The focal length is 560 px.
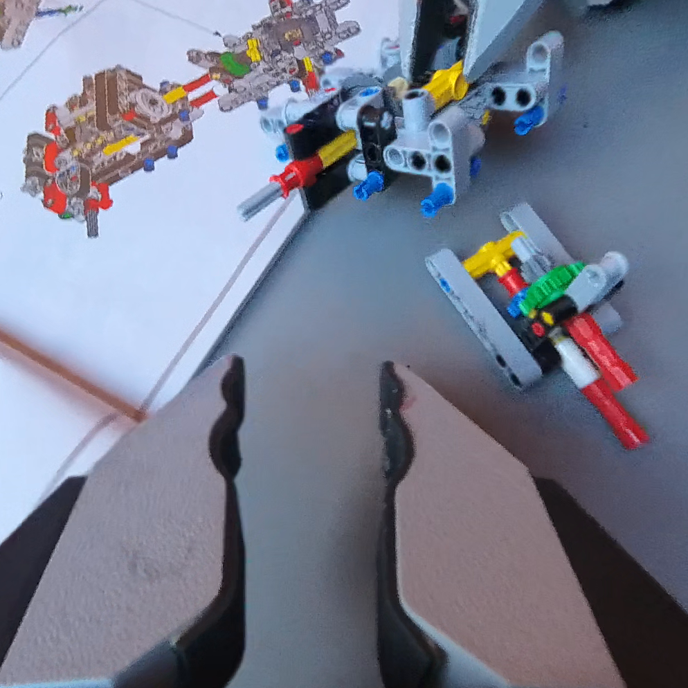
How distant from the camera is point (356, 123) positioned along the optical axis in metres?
0.171

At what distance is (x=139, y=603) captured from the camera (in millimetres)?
67

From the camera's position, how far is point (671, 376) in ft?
0.636

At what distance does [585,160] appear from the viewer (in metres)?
0.234

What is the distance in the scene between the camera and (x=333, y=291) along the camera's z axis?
199 millimetres

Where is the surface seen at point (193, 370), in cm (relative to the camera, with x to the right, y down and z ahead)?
(-4.9, 1.0, 17.8)

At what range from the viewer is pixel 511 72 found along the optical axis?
180mm

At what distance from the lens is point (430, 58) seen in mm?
184

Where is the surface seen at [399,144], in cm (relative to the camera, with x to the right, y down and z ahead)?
(1.4, -5.4, 16.6)

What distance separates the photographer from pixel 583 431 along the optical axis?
0.597 ft

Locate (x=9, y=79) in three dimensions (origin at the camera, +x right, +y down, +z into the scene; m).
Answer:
(-0.131, -0.100, 0.225)

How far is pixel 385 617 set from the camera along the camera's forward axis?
0.241 ft
